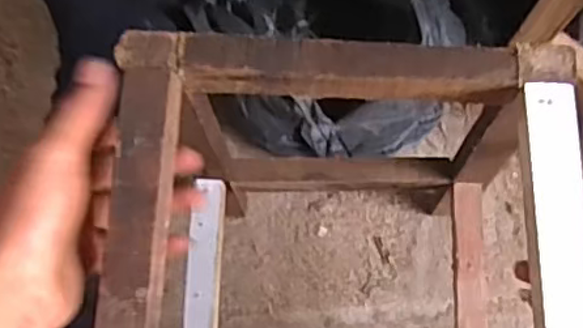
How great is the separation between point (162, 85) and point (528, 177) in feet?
0.676

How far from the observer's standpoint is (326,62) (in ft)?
1.335

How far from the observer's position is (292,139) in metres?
0.733

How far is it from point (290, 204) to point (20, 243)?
0.417 meters

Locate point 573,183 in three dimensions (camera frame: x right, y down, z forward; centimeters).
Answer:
(15.3, 1.0, 38.4)

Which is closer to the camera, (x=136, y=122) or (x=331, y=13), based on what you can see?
(x=136, y=122)

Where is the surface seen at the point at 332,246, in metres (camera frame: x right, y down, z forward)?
(0.041, 0.082, 0.718)

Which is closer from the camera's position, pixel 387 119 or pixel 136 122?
pixel 136 122

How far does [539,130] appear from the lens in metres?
0.394

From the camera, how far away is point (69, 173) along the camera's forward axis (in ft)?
1.169

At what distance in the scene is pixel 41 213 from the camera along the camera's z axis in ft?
1.117

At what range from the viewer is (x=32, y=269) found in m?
0.335

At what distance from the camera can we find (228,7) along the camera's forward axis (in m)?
0.740

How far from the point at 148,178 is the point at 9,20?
493 millimetres

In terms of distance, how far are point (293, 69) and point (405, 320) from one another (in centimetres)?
36.4

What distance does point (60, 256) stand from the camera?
1.166 feet

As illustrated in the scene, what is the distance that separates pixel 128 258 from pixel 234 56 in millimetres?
124

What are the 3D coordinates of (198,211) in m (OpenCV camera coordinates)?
(-0.076, 0.039, 0.600)

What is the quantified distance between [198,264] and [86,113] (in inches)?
9.61

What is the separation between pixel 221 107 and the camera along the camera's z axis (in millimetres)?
745
